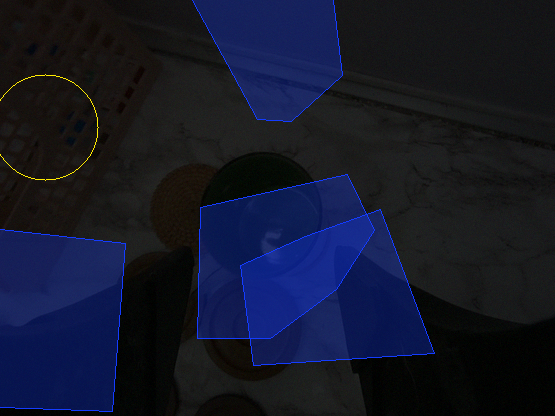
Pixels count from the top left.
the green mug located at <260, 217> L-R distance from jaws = 0.011 meters left
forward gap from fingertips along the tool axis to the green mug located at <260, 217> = 0.153 meters
